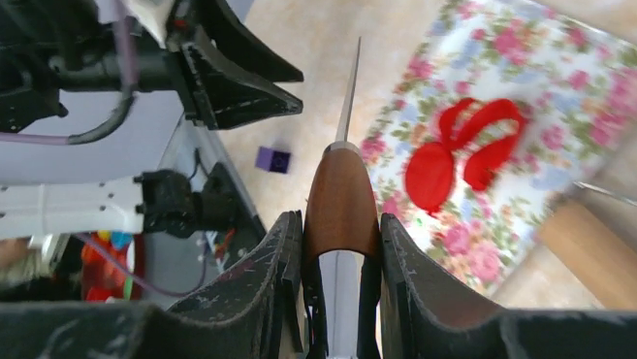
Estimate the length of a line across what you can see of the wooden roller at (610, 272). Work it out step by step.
Real size: about 3.8 cm
Edge pixels: (593, 293), (631, 250)
Size in the image = sqrt((631 - 593)^2 + (293 - 250)^2) = 57 px
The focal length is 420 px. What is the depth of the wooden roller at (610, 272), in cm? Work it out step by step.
Distance = focal length * real size / size in the image = 420 * 3.8 / 57 = 28.0 cm
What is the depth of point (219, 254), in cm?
67.1
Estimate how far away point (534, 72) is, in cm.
36.6
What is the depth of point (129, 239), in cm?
92.0
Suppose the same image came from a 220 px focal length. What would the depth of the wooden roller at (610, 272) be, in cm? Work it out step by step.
Distance = focal length * real size / size in the image = 220 * 3.8 / 57 = 14.7 cm
